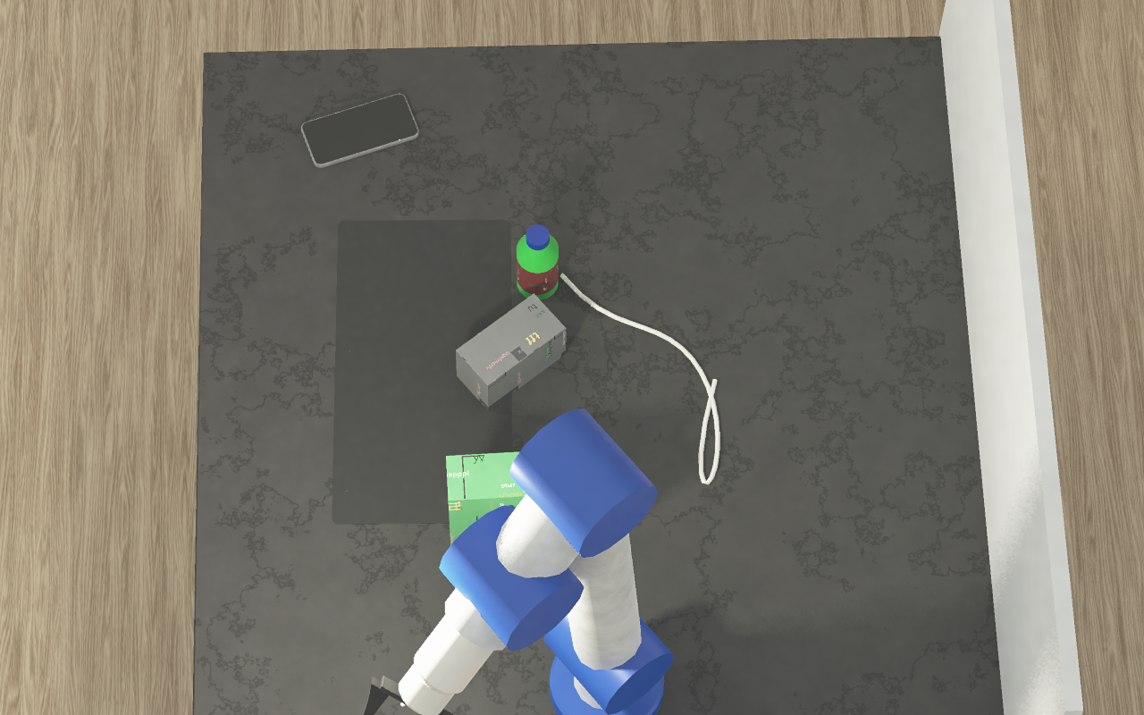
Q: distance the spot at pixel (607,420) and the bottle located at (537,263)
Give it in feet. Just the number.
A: 0.7
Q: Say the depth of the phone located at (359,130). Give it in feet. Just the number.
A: 14.9
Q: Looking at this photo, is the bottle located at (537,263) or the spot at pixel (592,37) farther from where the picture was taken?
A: spot at pixel (592,37)
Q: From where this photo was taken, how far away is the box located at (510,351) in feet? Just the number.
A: 14.2
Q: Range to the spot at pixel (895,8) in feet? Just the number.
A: 17.9
